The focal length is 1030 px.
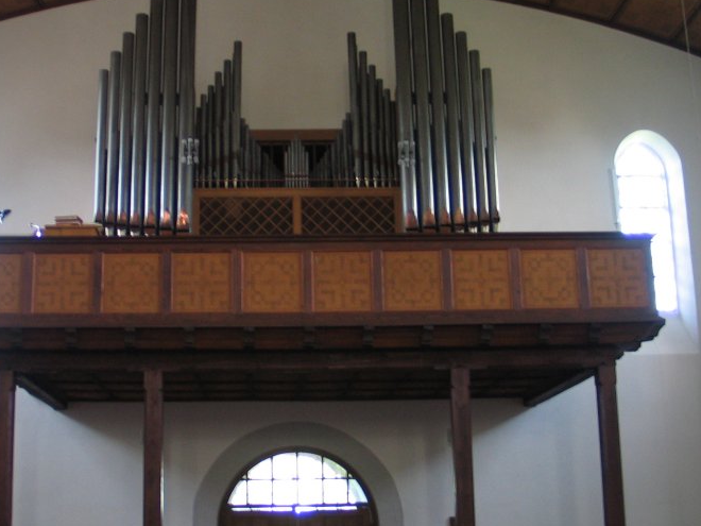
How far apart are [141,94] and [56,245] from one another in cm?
318

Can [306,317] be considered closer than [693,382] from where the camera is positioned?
Yes

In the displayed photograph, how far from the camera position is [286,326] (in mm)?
12023

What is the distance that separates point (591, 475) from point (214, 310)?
267 inches

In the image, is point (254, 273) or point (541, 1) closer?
point (254, 273)

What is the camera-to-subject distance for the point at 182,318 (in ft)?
39.1

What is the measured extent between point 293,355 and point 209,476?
149 inches

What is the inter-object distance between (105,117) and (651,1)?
27.9ft

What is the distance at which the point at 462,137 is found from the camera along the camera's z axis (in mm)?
14254

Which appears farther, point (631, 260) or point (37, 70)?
point (37, 70)

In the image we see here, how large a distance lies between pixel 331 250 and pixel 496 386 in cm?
398

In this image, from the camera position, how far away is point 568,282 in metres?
12.4

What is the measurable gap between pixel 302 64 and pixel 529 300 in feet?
20.4

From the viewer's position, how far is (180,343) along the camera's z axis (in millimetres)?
12119

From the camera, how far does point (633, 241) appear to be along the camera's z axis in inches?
496

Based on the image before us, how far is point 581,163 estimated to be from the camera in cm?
1645

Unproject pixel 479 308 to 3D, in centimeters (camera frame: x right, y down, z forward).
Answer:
(152, 54, 1220)

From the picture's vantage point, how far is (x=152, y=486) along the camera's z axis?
1182 cm

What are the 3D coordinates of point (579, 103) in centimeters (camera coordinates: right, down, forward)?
(365, -254, 1671)

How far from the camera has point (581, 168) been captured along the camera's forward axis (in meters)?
16.4

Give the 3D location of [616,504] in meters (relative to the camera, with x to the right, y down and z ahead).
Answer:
(3.14, 2.86, 12.26)
